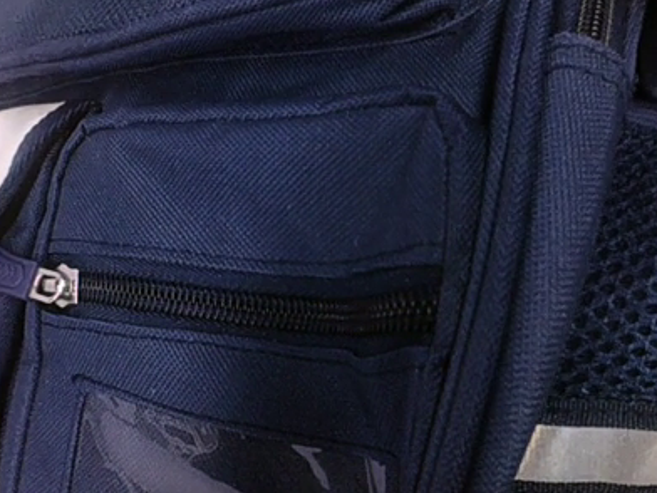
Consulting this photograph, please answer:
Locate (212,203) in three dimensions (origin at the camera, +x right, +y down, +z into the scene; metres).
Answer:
(-0.025, -0.009, 0.124)

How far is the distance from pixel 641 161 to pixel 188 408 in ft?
0.336

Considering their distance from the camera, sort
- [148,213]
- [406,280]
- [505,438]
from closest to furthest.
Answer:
[505,438]
[406,280]
[148,213]

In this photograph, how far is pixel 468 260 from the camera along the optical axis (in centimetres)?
9.1

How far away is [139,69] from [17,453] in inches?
4.03

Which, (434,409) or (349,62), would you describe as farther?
(349,62)

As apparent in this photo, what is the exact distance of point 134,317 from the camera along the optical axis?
0.415 ft

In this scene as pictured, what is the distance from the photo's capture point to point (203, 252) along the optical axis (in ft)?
0.404

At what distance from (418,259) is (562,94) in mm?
37

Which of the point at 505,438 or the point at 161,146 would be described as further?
the point at 161,146

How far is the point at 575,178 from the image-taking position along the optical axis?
0.084 m

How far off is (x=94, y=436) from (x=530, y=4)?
12.9 centimetres

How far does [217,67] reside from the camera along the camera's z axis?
0.128 m

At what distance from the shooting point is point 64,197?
0.143 m

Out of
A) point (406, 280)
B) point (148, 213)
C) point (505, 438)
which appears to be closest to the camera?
point (505, 438)

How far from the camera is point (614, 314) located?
0.093 m

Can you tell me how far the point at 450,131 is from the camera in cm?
10.2

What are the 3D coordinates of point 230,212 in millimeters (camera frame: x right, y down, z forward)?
(-20, -7, 122)

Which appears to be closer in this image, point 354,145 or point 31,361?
point 354,145

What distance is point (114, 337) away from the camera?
12.8 cm

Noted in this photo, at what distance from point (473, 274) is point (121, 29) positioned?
0.099 m

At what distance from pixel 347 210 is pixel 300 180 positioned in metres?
0.012

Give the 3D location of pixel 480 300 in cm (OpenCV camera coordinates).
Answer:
(2.2, 0.8, 8.6)
